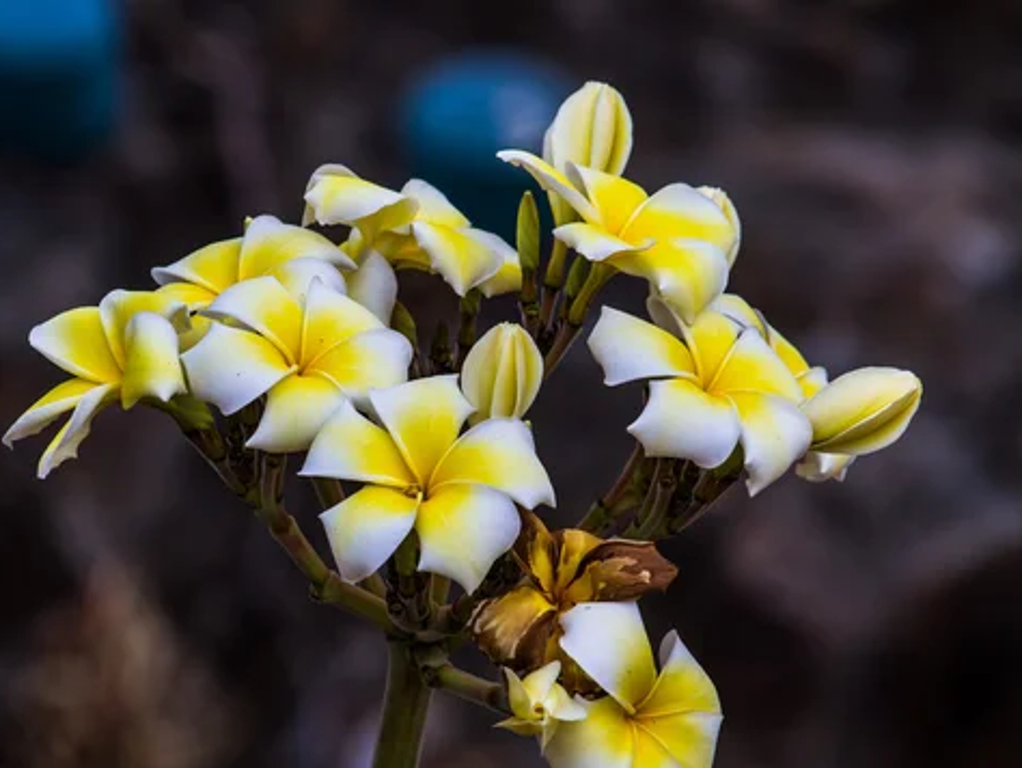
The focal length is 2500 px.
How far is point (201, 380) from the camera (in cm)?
61.2
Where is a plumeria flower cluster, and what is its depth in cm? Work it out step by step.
Pixel: (471, 451)
Edge pixels: (108, 296), (839, 477)
Span in pixels = √((839 − 108)² + (477 − 296)²) = 753 px
True span ≈ 18.9 cm
Distance = focal length × true span ÷ span in pixels = 2500 × 18.9 ÷ 753 = 62.7 cm
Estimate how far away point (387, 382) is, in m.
0.618
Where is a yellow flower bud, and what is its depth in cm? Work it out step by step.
Pixel: (863, 410)
Edge pixels: (813, 434), (919, 385)
Span in pixels = √((919 − 813)² + (434 − 385)²) = 117 px
True span ≈ 3.0 cm
Distance = focal length × true span ÷ span in pixels = 2500 × 3.0 ÷ 117 = 64.1 cm
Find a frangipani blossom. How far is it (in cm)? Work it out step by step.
Pixel: (427, 482)
Edge pixels: (302, 469), (553, 495)
Span in pixels = √((553 − 302)² + (495 − 469)²) = 252 px
True span ≈ 6.1 cm
Distance = focal length × true span ÷ span in pixels = 2500 × 6.1 ÷ 252 = 60.5 cm
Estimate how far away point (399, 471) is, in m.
0.611
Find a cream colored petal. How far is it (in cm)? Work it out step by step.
Pixel: (496, 462)
Edge pixels: (449, 451), (550, 482)
Span in pixels = √((550 − 449)² + (482 − 451)²) = 106 px
True span ≈ 2.6 cm
Distance = focal length × true span ÷ span in pixels = 2500 × 2.6 ÷ 106 = 61.3 cm
